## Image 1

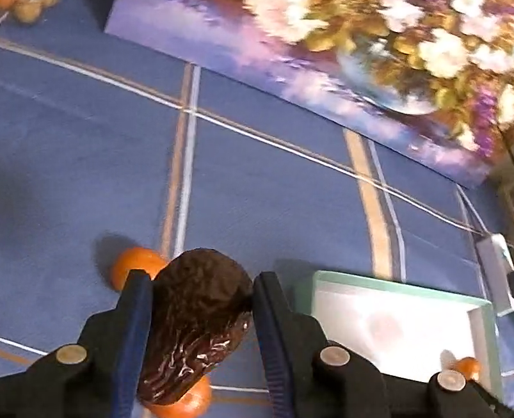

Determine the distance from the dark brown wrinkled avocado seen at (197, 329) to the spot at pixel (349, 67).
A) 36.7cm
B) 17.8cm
A
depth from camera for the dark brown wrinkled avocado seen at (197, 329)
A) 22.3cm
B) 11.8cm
B
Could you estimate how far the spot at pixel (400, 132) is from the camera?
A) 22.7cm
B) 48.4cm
B
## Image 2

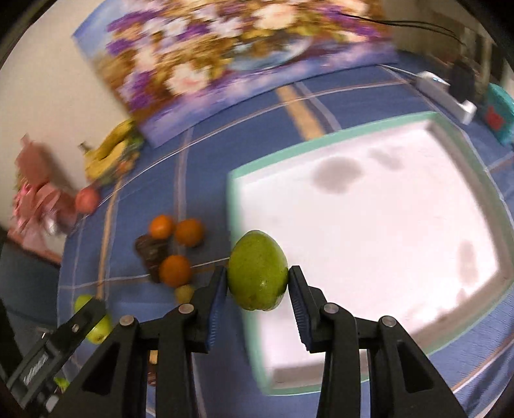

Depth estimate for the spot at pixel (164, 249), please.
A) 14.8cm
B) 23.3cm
B
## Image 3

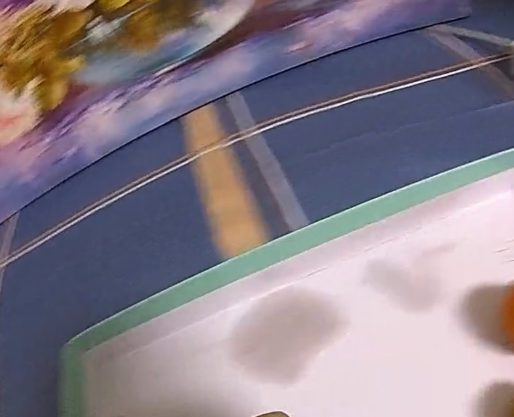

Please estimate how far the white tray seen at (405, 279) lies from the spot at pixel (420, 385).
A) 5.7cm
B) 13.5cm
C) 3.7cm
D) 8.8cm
A
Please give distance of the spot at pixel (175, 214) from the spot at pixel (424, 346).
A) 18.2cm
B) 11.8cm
A
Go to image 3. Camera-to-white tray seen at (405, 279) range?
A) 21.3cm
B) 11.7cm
A
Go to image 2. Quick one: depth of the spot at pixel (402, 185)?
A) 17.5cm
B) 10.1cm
A
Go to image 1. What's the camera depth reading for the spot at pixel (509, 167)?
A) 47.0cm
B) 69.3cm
B
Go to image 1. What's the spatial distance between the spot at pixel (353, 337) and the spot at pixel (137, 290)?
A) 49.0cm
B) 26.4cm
B
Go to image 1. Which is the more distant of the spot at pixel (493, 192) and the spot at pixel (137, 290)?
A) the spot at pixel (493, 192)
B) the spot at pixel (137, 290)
A
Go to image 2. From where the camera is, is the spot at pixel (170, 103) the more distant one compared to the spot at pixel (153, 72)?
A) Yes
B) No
A
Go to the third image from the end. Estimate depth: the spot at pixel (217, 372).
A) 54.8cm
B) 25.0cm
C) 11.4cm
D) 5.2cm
B
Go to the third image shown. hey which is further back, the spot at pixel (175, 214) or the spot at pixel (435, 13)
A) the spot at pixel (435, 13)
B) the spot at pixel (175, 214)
A
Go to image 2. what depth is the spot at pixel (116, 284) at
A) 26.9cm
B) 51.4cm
A
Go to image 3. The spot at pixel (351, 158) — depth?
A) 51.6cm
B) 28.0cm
B
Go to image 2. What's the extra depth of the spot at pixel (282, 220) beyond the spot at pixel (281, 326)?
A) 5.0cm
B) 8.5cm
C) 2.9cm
A
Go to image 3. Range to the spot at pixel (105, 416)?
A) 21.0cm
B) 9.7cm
A
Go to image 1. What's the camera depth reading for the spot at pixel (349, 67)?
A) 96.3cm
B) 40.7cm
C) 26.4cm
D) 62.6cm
B
